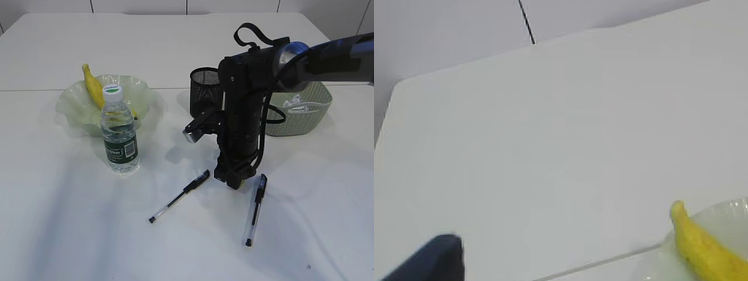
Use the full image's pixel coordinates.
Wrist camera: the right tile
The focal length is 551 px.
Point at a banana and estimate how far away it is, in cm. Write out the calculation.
Pixel: (720, 263)
Edges: (700, 280), (726, 249)
Apparent size = √((726 − 700)² + (280 − 249)²) = 40 px
Actual size ≈ 3.8 cm
Distance = focal length × actual size ÷ apparent size = 551 × 3.8 ÷ 40 = 52.3 cm
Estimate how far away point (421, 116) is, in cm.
97.3
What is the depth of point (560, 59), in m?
1.03
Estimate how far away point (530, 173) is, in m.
0.77
